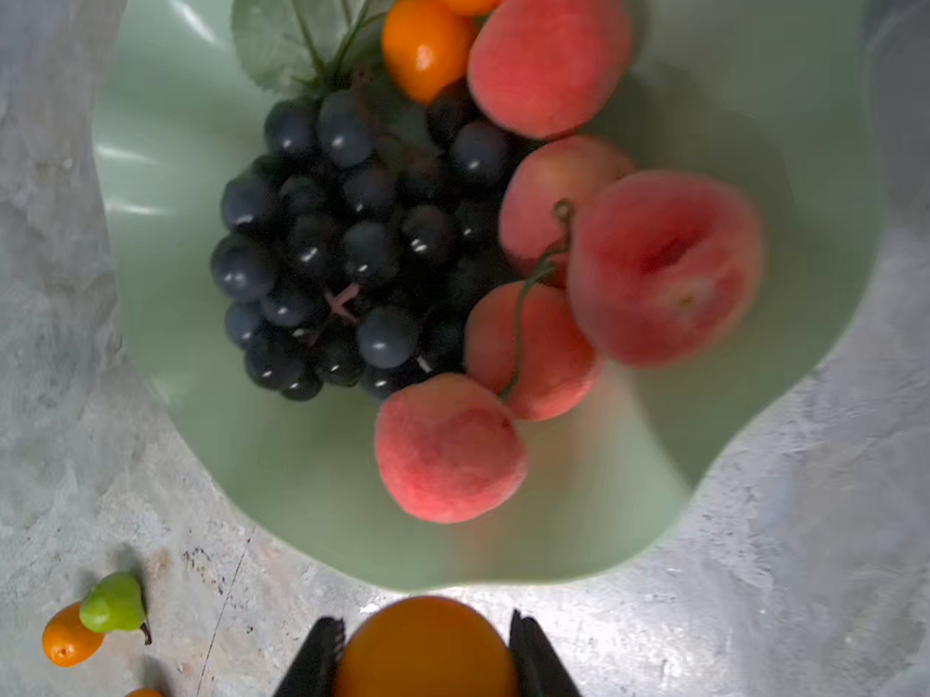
Looking at the gripper, you'd find the fruit bowl located at (168, 151) off to the left in this shot.
In image terms, the vertical direction the bowled oranges located at (427, 42) must move to reach the fruit bowl located at (168, 151) is down.
The horizontal direction the bowled oranges located at (427, 42) must move in the image to reach the fruit bowl located at (168, 151) is left.
